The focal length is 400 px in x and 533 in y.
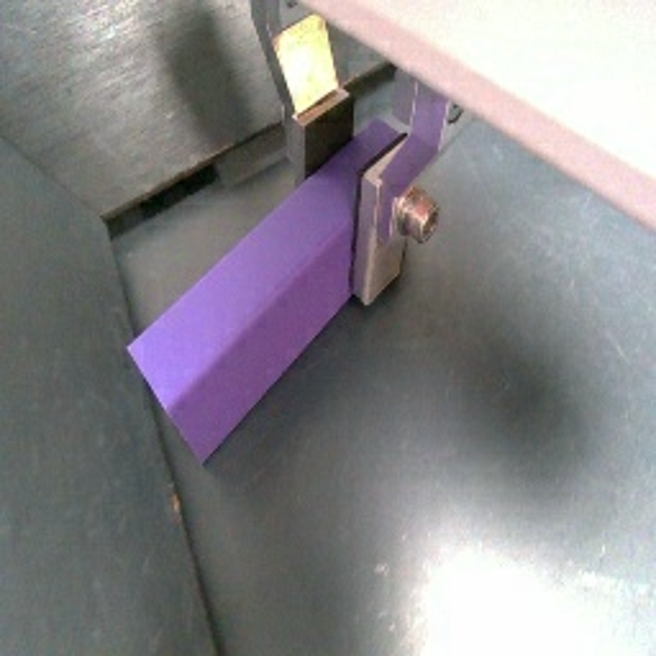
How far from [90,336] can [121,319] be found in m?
0.01

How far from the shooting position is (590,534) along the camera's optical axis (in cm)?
10.5

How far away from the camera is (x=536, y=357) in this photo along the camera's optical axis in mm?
131

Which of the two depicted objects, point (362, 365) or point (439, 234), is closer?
point (362, 365)

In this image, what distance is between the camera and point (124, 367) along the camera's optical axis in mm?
128

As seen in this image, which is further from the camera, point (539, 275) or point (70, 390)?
point (539, 275)

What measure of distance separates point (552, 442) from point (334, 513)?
0.07m

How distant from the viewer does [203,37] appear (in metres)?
0.17

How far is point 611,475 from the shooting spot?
0.367 ft

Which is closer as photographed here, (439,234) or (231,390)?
(231,390)

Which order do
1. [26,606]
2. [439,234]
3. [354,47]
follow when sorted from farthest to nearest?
[354,47] > [439,234] > [26,606]

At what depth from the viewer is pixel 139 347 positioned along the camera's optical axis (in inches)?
4.80

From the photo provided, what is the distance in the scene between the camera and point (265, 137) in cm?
19.5

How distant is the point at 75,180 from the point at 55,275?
1.92 inches

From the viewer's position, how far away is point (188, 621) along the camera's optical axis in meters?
0.10

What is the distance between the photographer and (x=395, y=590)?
0.339 ft

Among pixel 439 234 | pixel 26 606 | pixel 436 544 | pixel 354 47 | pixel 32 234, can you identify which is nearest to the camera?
pixel 26 606

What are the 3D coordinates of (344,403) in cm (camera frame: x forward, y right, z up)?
(12.9, 0.8, -1.7)

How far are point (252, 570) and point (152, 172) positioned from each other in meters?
0.13

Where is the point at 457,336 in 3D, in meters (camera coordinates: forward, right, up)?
(0.137, 0.047, -0.002)

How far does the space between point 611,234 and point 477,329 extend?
0.212 ft

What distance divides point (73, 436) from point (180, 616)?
4.4 cm

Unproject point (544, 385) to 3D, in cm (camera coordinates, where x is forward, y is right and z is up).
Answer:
(12.6, 7.1, -1.3)
